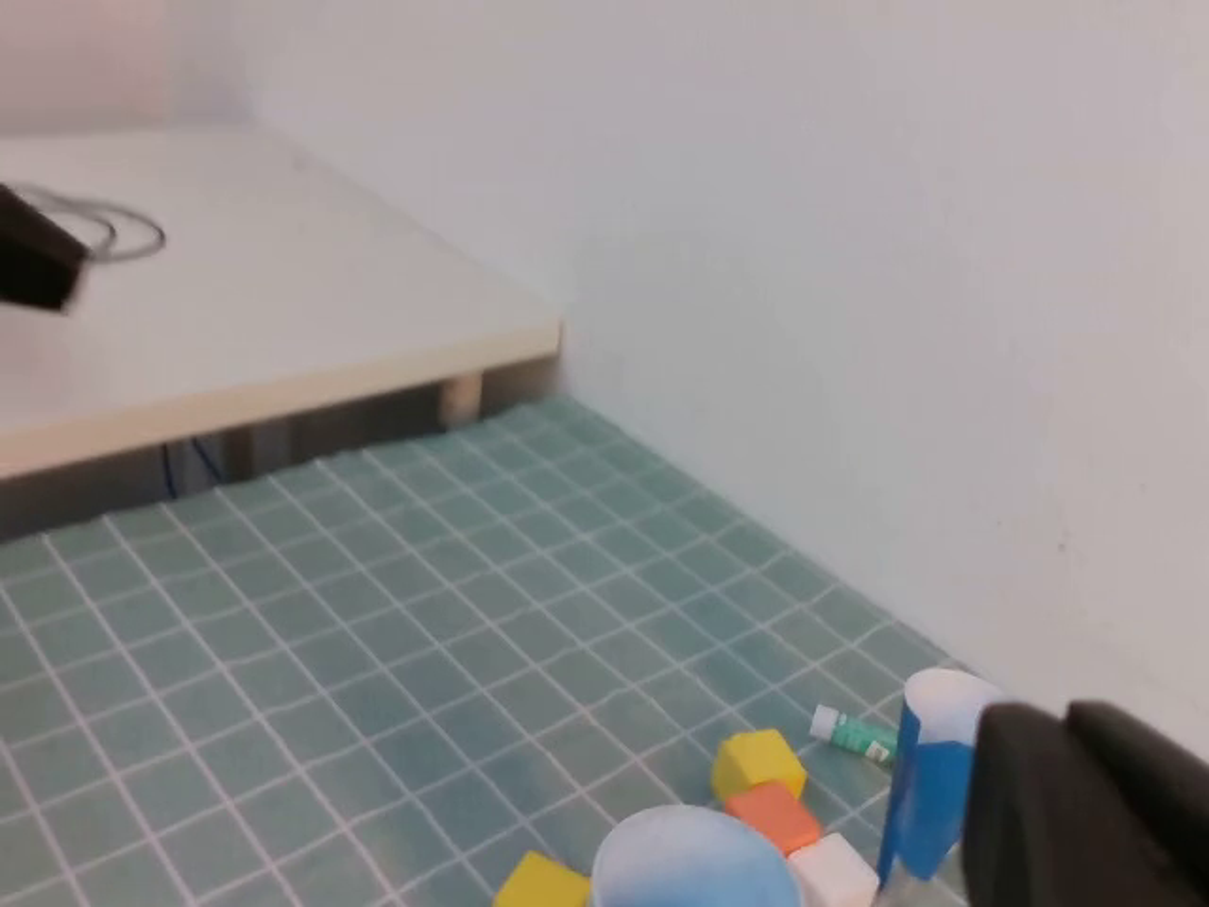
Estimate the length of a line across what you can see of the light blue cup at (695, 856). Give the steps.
True size ≈ 6.9 cm
Endpoints: (597, 856), (783, 856)
Size in the image = 783 - 597 = 186 px
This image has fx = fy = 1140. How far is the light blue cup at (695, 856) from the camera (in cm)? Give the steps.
Depth = focal length · true size / size in the image = 1140 · 6.9 / 186 = 42.3 cm
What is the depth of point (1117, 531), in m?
0.625
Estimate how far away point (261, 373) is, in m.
0.819
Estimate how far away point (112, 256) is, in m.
0.952
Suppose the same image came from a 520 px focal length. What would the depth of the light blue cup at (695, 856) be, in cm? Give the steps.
Depth = focal length · true size / size in the image = 520 · 6.9 / 186 = 19.3 cm
